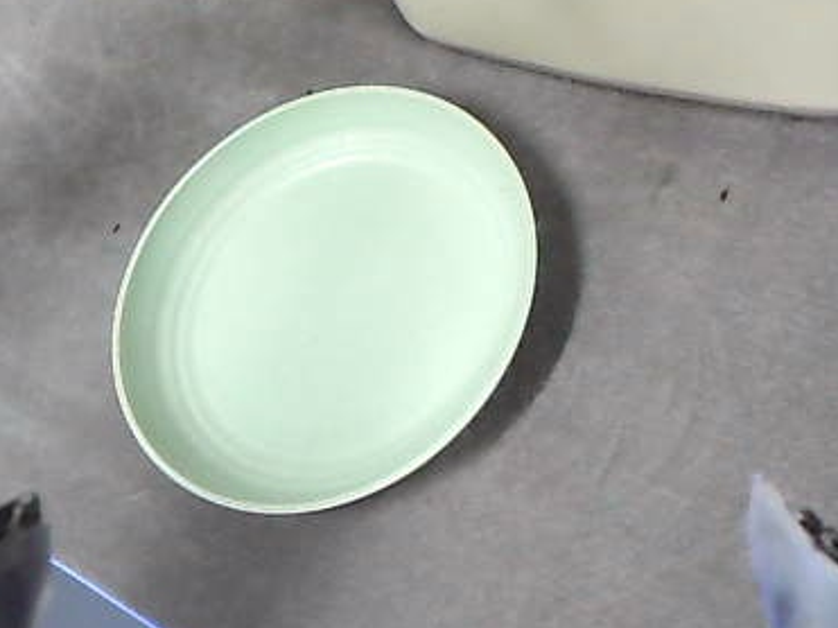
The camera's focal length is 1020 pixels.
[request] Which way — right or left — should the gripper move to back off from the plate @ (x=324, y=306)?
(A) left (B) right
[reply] (B)
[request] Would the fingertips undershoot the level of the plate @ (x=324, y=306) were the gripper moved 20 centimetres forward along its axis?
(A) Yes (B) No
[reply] (A)
